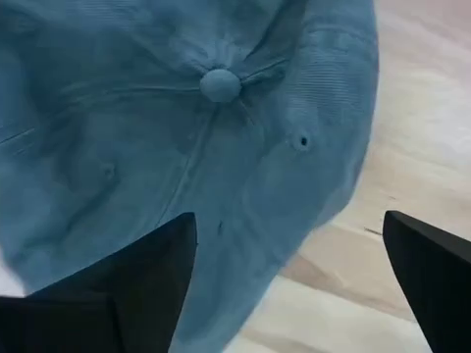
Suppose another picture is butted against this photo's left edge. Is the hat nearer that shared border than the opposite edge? yes
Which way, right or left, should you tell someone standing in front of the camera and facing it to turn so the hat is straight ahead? right
